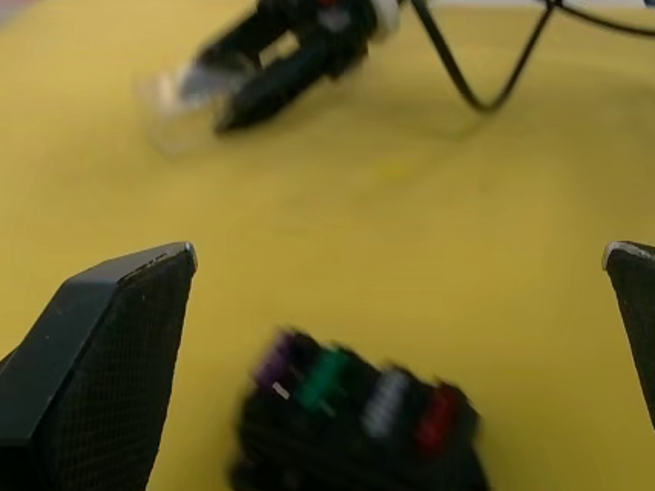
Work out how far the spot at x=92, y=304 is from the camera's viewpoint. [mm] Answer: 73mm
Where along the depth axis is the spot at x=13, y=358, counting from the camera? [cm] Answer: 6.6cm
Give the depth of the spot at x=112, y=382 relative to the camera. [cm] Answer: 7.1cm
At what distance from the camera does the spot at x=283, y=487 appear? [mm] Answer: 183mm
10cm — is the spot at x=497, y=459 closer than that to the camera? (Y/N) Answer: N
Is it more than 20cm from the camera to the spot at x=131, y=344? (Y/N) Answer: N
